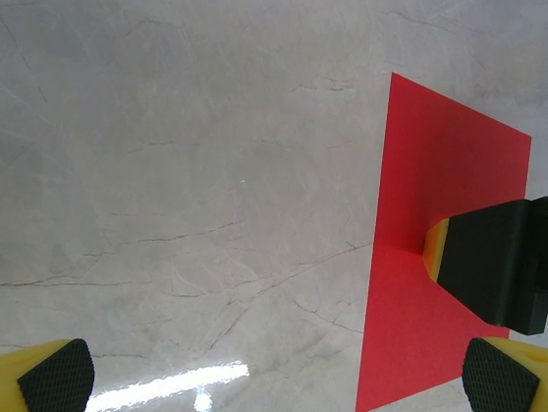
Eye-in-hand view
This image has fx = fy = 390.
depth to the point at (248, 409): 17 centimeters.
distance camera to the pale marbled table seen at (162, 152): 14 centimeters.
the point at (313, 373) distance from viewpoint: 19 centimeters.
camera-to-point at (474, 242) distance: 19 centimeters.
